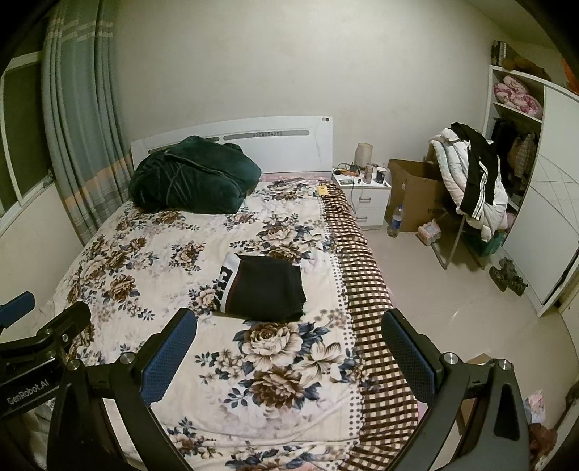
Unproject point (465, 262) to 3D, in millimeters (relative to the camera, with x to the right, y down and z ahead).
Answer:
(1637, 168, 1553)

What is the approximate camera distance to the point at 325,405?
48.3 cm

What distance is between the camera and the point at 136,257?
0.95m

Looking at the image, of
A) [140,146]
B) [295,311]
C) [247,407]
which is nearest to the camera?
[247,407]

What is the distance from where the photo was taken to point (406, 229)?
183.3cm

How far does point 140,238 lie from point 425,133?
2.48m

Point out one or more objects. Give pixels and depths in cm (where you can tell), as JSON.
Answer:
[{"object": "wardrobe", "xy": [546, 217]}, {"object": "bottle", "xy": [396, 219], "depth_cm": 174.9}, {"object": "cardboard box", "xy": [415, 191], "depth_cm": 158.6}, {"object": "nightstand", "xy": [363, 195], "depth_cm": 167.3}]

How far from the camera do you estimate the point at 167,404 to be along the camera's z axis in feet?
1.51

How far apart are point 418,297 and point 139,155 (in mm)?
2593

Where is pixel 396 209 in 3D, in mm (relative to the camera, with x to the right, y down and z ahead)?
(929, -302, 1736)

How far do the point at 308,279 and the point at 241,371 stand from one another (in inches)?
16.87

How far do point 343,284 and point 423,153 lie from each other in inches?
72.10

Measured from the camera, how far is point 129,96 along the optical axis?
1.23 metres

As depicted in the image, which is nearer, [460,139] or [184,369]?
[184,369]

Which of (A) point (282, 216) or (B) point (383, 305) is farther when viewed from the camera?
(A) point (282, 216)

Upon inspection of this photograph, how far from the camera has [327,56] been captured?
1252mm

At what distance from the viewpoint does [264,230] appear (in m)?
1.12

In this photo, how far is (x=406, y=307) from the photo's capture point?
129.2 centimetres
